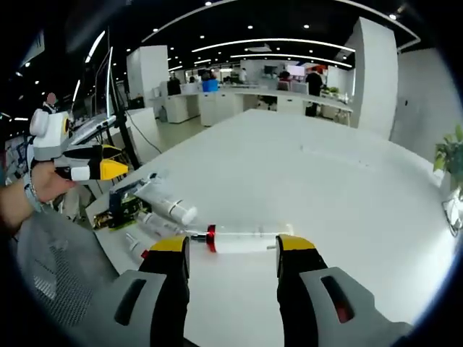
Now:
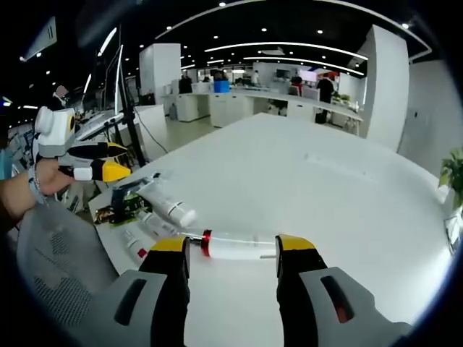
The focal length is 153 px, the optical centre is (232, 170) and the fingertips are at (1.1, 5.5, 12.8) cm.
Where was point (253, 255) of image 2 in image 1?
[259, 246]
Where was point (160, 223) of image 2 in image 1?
[161, 222]
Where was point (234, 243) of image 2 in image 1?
[239, 237]
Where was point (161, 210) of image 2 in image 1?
[161, 209]
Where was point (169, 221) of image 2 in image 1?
[171, 220]
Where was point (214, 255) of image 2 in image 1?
[219, 250]
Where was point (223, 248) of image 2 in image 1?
[228, 242]
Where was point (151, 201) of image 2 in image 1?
[150, 201]
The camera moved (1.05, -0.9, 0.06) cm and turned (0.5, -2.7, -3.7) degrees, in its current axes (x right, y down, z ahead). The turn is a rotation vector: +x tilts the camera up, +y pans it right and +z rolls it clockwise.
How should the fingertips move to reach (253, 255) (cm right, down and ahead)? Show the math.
Same point in image 1: (259, 246)
Lens distortion: too large to triangulate
Estimated depth ≈ 19.8 cm
Right of the camera ≈ 3.0 cm
Down from the camera ≈ 12.4 cm
From the fingertips = (right, down, depth) − fingertips = (3.0, 12.4, 19.8) − (1.1, 5.5, 12.8) = (1.9, 6.9, 7.0) cm
Between the fingers? no
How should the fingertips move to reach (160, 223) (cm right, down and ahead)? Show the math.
Same point in image 1: (161, 222)
Lens distortion: too large to triangulate
Estimated depth ≈ 24.0 cm
Right of the camera ≈ -13.0 cm
Down from the camera ≈ 9.3 cm
From the fingertips = (right, down, depth) − fingertips = (-13.0, 9.3, 24.0) − (1.1, 5.5, 12.8) = (-14.1, 3.8, 11.2) cm
Between the fingers? no
